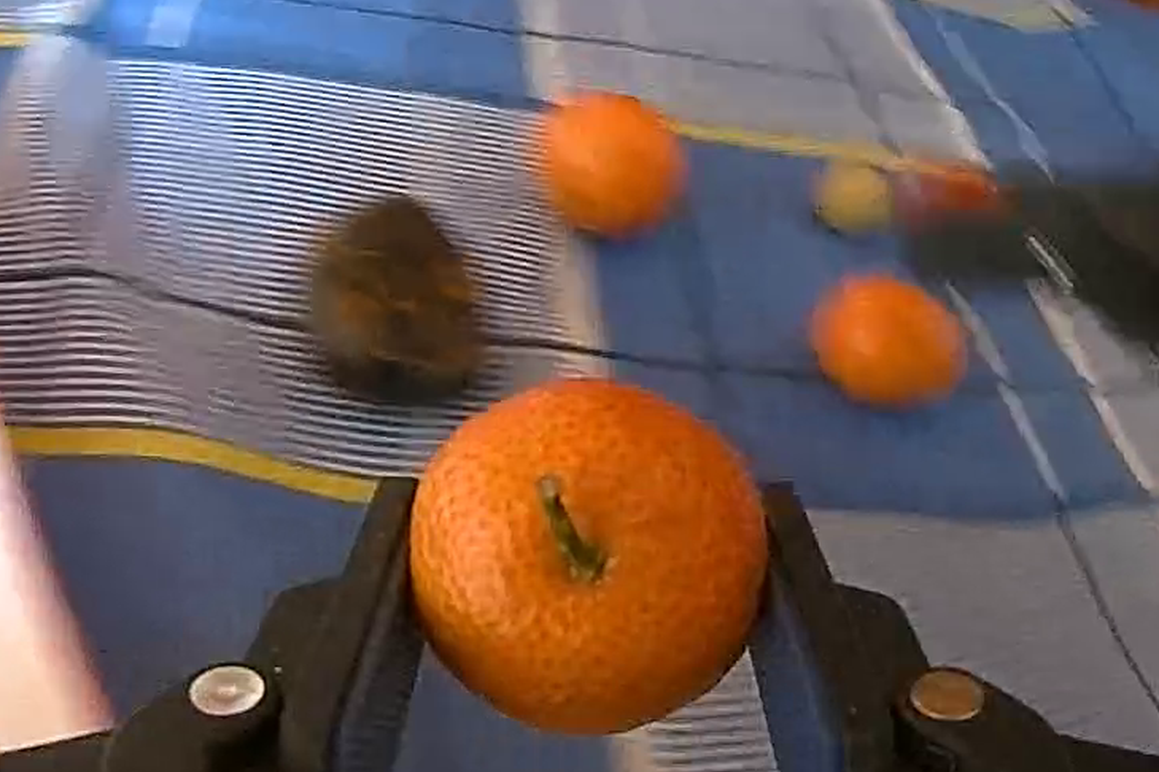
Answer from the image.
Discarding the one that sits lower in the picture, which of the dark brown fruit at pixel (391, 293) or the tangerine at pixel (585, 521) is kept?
the dark brown fruit
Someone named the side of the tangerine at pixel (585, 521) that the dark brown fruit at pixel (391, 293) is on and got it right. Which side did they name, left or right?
left
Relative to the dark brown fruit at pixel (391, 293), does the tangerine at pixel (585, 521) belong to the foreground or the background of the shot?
the foreground
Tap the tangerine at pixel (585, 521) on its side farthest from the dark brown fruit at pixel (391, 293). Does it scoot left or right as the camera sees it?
left
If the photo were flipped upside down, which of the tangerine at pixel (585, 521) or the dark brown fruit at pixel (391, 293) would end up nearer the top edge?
the tangerine
